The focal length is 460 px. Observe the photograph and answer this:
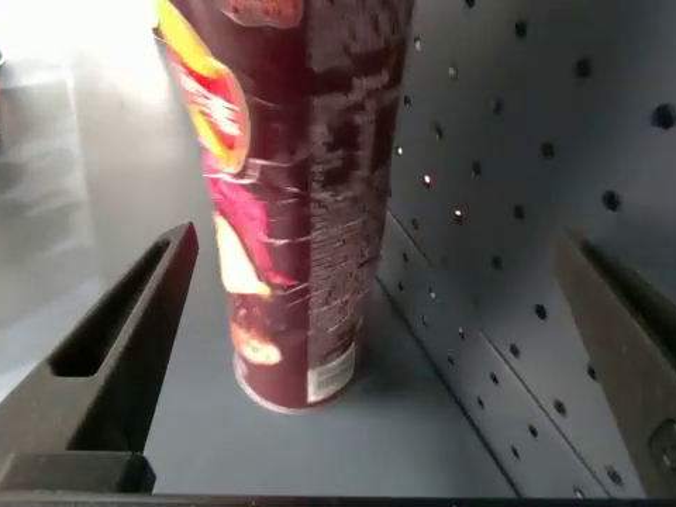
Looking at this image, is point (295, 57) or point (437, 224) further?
point (437, 224)

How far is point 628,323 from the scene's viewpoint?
0.291ft

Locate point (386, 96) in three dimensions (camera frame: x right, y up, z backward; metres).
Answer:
(0.014, 0.044, -0.132)

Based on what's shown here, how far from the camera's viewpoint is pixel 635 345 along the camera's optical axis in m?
0.086

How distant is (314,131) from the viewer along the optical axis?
127 mm

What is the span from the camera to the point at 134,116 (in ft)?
1.398

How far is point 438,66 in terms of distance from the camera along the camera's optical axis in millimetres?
188

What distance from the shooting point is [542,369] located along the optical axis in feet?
0.579

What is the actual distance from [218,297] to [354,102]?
20.1 cm

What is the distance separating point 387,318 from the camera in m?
0.289

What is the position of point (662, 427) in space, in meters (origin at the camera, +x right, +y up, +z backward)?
(0.056, -0.030, -0.079)

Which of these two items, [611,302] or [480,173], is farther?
[480,173]

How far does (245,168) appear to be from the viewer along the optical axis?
13.6cm

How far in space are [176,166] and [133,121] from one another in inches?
3.33

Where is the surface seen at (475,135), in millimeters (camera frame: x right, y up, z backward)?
(52, 45, -178)

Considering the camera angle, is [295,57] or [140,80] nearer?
[295,57]

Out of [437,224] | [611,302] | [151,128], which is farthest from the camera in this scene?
[151,128]

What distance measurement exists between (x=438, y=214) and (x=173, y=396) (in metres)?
0.170

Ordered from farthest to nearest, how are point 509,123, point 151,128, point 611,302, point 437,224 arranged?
point 151,128 > point 437,224 > point 509,123 > point 611,302

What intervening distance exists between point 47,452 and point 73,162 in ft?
1.237

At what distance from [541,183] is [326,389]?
13.6 cm

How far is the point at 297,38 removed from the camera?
4.26 inches

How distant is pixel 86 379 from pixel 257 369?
0.472ft
